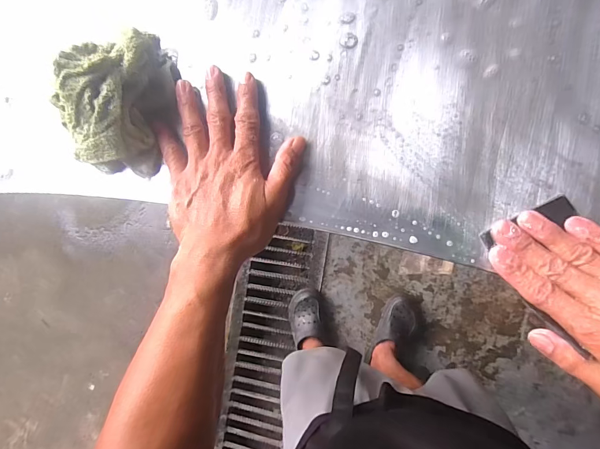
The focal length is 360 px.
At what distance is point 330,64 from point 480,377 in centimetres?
120.1

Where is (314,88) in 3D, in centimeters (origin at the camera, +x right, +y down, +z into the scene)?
(1.3, -12.5, 33.3)

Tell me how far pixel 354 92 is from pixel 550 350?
260mm

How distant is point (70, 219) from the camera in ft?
4.50

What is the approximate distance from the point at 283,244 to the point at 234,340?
38.2cm

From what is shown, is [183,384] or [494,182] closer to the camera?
[183,384]

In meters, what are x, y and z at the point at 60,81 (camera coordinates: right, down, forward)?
(-0.199, -0.120, 0.303)

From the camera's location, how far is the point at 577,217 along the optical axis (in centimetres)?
28.9

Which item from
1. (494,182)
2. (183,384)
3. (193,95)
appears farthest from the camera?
(193,95)

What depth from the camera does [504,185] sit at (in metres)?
0.30

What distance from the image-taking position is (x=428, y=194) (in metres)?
0.32

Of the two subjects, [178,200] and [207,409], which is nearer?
[207,409]

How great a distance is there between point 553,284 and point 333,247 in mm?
970

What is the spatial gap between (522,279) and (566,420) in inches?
47.42

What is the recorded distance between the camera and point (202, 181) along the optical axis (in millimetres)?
319

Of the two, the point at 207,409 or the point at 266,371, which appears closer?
the point at 207,409

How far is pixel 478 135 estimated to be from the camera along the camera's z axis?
0.31 metres

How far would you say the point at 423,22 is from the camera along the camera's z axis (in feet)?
1.03

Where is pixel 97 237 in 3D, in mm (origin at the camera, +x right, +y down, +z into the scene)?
(-778, 50, 1395)

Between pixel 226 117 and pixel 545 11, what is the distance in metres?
0.28

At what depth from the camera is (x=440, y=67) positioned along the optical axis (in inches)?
12.27

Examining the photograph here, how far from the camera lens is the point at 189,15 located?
35.5cm

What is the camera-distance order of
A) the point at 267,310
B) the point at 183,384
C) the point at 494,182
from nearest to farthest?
the point at 183,384
the point at 494,182
the point at 267,310
